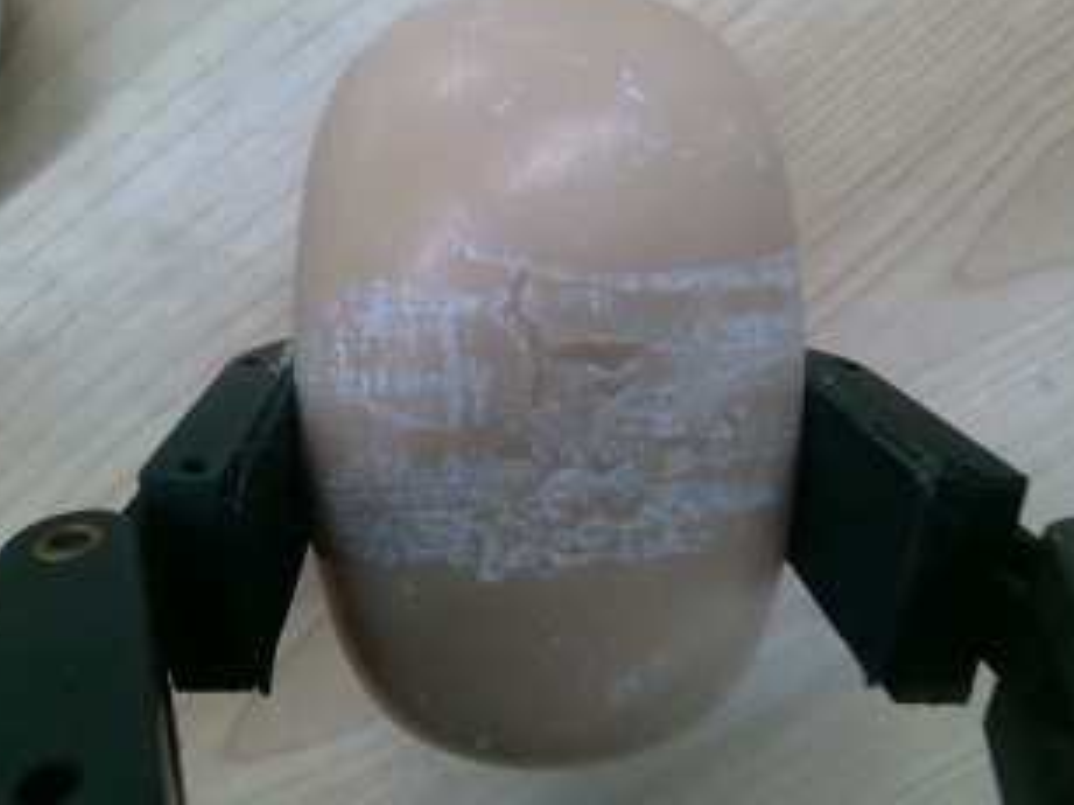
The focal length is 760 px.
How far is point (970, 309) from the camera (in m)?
0.122
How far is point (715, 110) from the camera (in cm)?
6.8
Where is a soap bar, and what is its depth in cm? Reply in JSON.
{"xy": [547, 337], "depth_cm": 6.5}
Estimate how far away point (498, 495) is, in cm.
6.9
